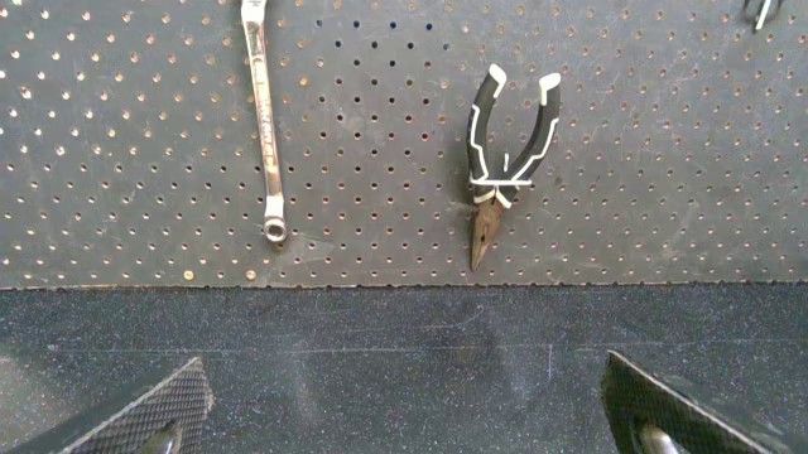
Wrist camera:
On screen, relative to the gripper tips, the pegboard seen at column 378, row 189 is higher.
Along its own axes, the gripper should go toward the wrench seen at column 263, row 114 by 11.0cm to the left and 1.6cm up.
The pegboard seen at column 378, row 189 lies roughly 24.3cm from the fingertips.
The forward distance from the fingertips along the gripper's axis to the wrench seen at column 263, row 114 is 22.4cm.
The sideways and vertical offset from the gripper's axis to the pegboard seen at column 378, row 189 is 2.9cm to the left and 4.6cm down.
